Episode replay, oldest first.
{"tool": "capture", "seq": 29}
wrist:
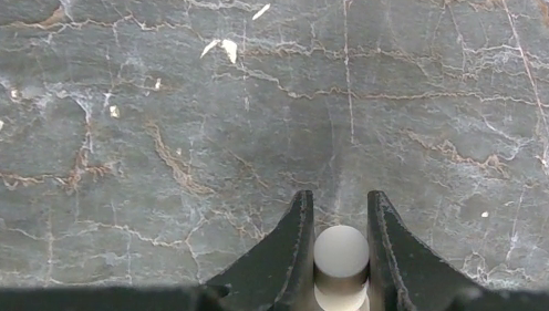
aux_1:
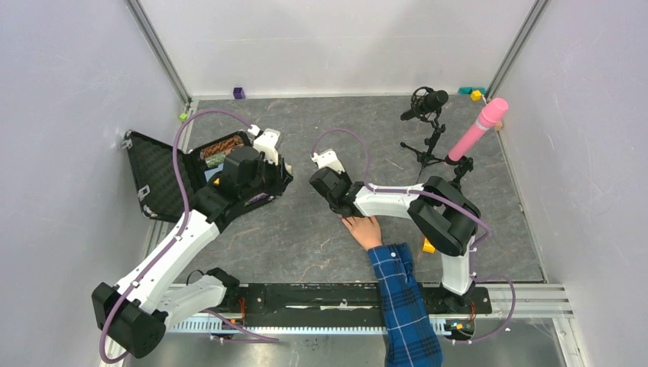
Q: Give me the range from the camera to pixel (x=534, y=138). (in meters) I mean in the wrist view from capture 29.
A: 0.196
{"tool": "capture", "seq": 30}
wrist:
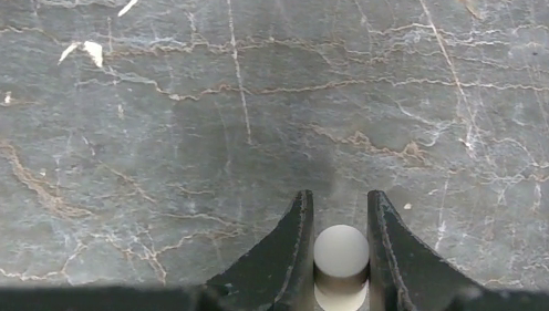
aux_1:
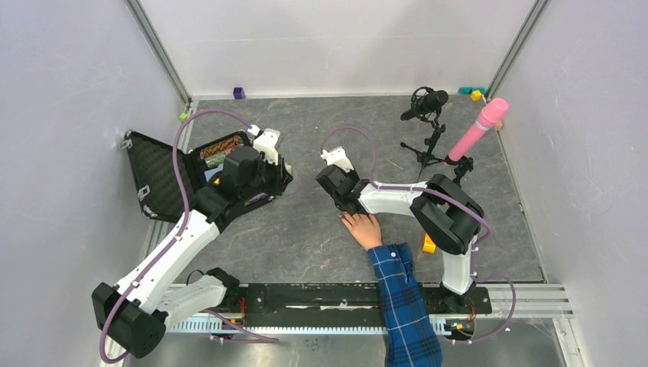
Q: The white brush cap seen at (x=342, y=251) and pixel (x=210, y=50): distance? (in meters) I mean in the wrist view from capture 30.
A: 0.082
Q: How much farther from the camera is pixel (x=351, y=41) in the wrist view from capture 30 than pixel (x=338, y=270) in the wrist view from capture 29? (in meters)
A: 0.058
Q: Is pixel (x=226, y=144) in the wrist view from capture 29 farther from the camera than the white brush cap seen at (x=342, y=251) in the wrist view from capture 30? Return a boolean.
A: true
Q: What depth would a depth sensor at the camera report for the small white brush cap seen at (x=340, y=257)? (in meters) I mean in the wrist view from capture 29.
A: 0.119
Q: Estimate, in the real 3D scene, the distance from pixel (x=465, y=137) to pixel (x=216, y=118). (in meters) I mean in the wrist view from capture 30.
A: 0.102
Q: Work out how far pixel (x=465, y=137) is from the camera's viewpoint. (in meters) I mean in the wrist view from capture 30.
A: 0.191
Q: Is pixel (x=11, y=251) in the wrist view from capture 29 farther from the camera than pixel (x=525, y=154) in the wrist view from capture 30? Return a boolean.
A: false
